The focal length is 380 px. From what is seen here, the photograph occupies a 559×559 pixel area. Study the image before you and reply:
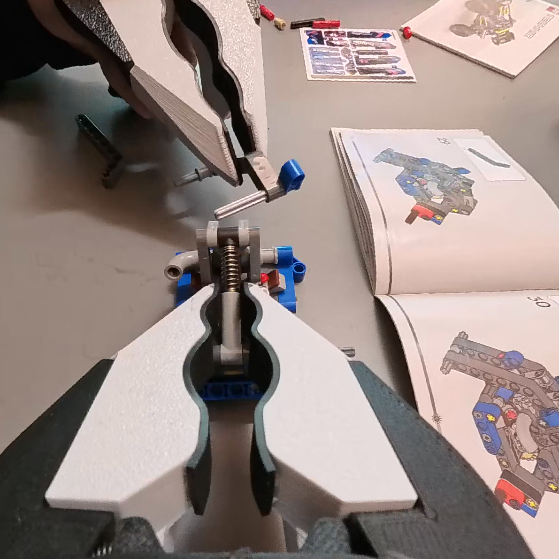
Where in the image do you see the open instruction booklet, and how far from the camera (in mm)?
(463, 261), 212 mm

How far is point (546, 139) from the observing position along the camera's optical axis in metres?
0.303

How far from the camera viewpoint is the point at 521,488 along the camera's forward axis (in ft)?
0.508

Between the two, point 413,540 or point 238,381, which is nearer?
point 413,540

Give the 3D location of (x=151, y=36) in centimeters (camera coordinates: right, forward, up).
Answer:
(-5.6, 16.8, 10.2)

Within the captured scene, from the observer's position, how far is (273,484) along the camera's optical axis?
0.068 meters

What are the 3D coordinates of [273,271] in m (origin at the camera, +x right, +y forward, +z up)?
(-0.004, 0.178, 0.002)

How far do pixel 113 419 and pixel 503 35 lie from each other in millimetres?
445

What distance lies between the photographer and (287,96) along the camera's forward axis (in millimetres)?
301

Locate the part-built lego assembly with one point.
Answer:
(278, 275)

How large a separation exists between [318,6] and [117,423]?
424mm

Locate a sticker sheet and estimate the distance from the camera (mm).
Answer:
[358,55], 345 mm

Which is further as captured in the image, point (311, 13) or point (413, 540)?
point (311, 13)

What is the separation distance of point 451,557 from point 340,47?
0.374 meters

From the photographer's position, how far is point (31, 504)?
0.176 feet

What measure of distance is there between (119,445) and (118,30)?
17.1cm

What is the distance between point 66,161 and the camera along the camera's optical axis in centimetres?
23.5

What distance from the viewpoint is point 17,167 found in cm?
22.6

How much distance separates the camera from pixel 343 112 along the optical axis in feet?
0.973

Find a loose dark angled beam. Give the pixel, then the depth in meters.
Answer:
[102, 147], 0.232 meters

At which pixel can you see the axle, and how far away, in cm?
(241, 203), 16.3 cm
